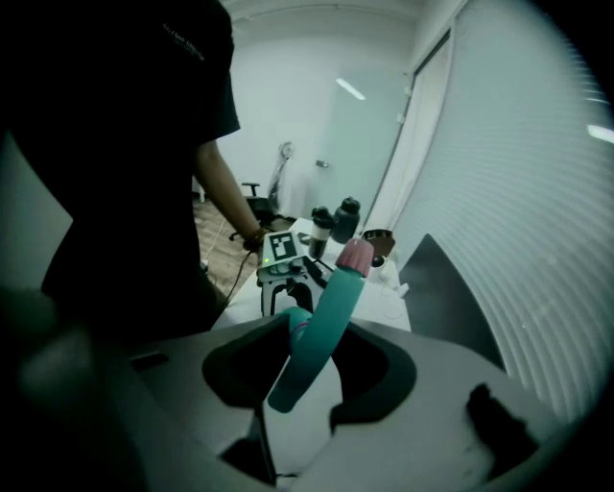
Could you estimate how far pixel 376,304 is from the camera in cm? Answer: 48.1 cm.
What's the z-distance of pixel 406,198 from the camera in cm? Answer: 82.8 cm.
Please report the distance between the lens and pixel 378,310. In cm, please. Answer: 45.7 cm.
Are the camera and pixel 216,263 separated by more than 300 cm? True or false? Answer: False.
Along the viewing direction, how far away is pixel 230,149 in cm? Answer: 220.6 cm.
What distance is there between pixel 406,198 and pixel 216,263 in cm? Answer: 197.0 cm.
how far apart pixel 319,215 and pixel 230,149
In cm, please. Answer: 279.7 cm.
